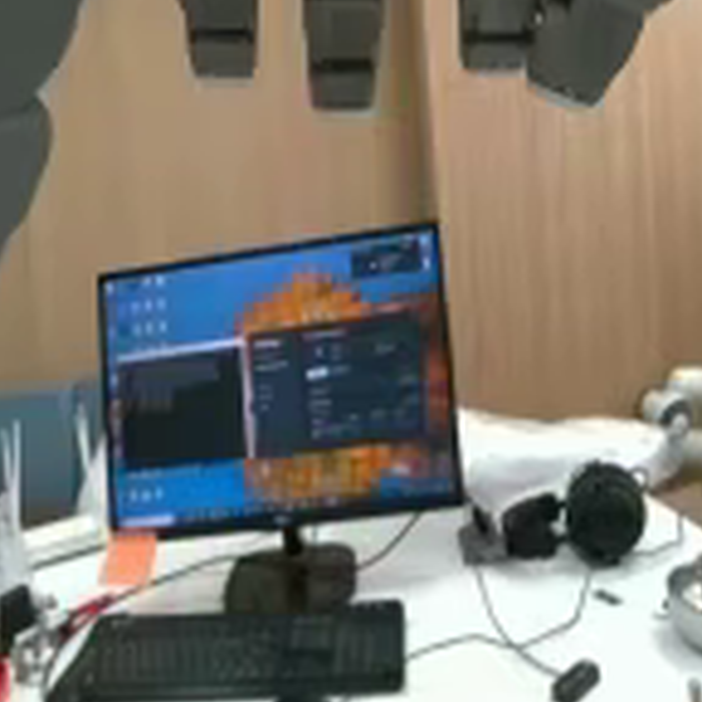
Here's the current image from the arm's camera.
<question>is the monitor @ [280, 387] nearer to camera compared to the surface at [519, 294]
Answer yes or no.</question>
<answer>Yes</answer>
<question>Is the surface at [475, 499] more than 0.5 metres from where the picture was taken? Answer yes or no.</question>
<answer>Yes</answer>
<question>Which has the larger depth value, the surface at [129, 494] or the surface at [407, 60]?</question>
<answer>surface at [407, 60]</answer>
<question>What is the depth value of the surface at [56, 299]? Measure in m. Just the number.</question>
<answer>2.58</answer>
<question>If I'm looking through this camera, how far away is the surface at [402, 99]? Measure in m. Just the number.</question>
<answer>2.74</answer>
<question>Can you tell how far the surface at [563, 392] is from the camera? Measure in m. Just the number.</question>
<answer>2.63</answer>
